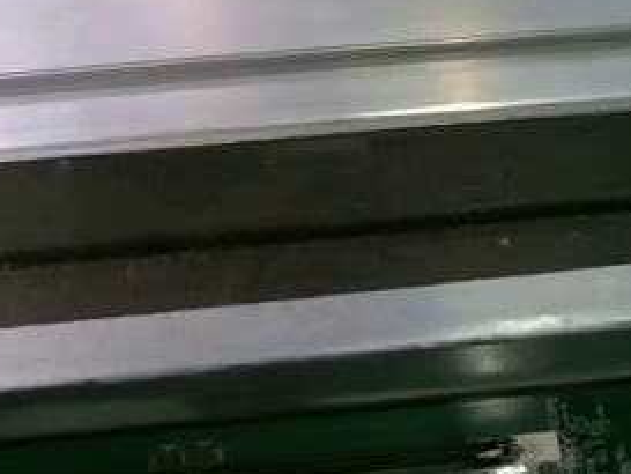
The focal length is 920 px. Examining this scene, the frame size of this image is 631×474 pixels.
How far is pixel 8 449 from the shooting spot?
0.207 m

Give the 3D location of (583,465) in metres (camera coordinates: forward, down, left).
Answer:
(0.225, 0.056, -0.065)

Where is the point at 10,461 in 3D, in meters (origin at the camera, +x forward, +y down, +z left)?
(0.206, 0.053, 0.072)

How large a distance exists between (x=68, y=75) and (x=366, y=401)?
0.412 feet

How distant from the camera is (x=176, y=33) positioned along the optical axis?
0.268 m

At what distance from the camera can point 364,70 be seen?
27.1 cm

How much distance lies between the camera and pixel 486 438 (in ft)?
0.728

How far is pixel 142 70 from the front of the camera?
26.3 cm

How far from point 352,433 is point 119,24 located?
13.6cm

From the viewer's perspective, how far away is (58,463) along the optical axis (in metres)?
0.208

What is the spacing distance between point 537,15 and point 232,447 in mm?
159

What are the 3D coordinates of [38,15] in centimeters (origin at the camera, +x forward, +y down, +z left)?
(26.4, -6.4, 8.1)

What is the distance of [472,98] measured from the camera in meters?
0.272

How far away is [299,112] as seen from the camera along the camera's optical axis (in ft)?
0.867

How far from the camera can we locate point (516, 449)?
0.731ft
